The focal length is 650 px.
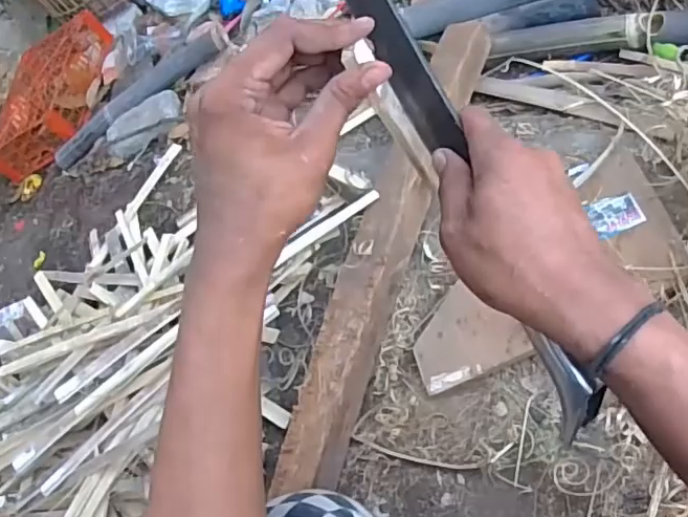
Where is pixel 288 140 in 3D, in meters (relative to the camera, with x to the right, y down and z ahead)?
(-0.029, -0.059, 0.321)

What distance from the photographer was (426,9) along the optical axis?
3.609 ft

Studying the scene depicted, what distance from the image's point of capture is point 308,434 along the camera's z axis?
2.547 ft

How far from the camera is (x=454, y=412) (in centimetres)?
74.8

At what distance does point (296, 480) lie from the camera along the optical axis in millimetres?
755

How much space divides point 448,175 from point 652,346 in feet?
0.480

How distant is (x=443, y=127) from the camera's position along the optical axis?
0.365m

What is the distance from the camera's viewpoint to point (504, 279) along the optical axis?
296 mm

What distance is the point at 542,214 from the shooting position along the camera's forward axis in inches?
11.65

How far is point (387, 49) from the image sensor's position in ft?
1.259

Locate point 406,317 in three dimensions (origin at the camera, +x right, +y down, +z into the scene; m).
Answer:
(0.081, 0.076, 0.827)

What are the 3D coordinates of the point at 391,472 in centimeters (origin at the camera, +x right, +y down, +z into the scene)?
(5.3, 25.7, 74.9)

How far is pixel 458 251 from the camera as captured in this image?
12.56 inches
